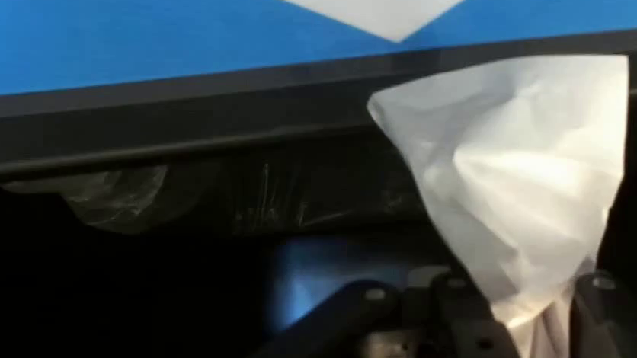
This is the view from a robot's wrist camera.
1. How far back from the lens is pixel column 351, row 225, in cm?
Approx. 57.0 cm.
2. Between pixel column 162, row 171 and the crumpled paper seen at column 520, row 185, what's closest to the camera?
The crumpled paper seen at column 520, row 185.
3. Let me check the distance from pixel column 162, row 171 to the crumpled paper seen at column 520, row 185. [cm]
Approx. 27.6 cm.
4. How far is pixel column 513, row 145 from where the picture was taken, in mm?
Approx. 124 mm.
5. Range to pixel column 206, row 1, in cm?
Approx. 18.9 cm.
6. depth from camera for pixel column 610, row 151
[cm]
Approx. 12.6 cm.
